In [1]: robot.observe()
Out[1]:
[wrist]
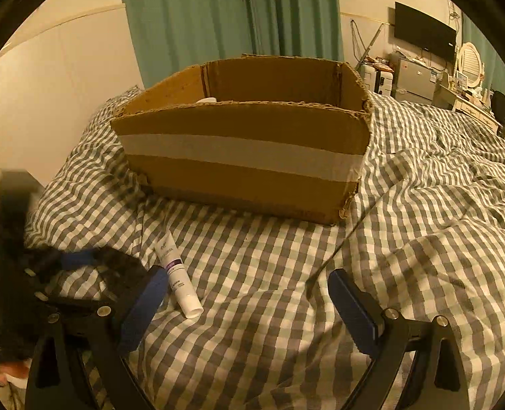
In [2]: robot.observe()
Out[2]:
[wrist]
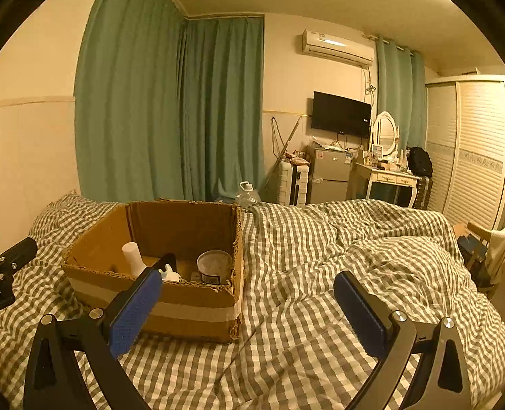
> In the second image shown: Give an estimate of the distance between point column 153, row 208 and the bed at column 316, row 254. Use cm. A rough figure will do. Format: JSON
{"value_cm": 40}
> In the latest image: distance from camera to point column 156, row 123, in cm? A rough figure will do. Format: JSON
{"value_cm": 160}
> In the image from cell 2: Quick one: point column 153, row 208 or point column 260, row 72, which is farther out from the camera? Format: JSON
{"value": "point column 260, row 72"}
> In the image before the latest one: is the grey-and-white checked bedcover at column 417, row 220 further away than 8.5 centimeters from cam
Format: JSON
{"value": true}
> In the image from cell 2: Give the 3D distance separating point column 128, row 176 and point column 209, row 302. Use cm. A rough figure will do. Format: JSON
{"value_cm": 140}
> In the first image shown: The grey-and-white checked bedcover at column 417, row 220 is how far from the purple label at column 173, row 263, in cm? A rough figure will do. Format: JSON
{"value_cm": 29}
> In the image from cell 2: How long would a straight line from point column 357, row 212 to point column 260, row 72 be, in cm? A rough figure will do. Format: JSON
{"value_cm": 200}
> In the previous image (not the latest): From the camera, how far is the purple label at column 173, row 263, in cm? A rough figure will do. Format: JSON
{"value_cm": 21}
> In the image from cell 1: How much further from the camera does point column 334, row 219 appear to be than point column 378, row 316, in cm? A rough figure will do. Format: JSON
{"value_cm": 16}
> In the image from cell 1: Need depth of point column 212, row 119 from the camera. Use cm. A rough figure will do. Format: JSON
{"value_cm": 16}
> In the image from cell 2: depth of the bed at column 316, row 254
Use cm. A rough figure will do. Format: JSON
{"value_cm": 50}
